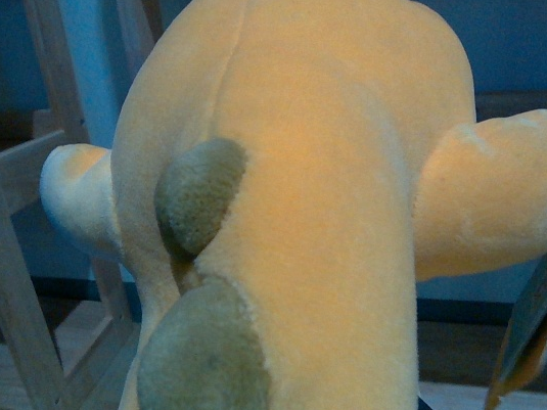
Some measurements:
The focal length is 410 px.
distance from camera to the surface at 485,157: 103mm
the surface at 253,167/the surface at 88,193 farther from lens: the surface at 88,193
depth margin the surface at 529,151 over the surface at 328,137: 29mm
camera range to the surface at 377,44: 104mm
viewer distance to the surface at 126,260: 108mm
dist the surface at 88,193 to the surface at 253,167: 77mm
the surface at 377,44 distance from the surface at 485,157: 39mm
